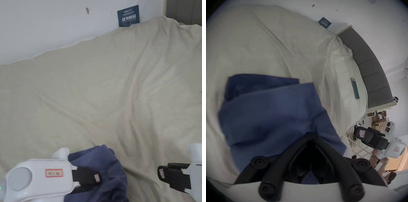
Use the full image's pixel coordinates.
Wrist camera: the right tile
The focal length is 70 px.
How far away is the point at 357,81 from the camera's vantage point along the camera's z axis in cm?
52.9

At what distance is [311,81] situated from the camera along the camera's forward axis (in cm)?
22.7

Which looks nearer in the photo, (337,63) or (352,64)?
(337,63)

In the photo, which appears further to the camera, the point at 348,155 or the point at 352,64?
the point at 352,64

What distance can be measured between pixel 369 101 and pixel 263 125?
0.84 m

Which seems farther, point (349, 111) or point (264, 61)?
point (349, 111)

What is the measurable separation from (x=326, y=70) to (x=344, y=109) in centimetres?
19.5

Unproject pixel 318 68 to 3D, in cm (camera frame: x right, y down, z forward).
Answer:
(4.3, -12.2, 26.1)

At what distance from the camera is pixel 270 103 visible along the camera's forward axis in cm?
13.3

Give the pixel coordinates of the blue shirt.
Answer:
(271,113)

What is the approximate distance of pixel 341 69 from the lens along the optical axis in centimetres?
40.0

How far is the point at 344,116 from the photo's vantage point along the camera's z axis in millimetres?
300

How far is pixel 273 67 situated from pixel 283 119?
0.13m

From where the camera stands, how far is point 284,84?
0.550 feet

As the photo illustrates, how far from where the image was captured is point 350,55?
60.3cm

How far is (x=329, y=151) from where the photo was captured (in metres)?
0.06

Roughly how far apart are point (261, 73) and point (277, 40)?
0.465ft

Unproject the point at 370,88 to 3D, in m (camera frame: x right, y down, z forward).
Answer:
(0.629, -0.127, 0.557)
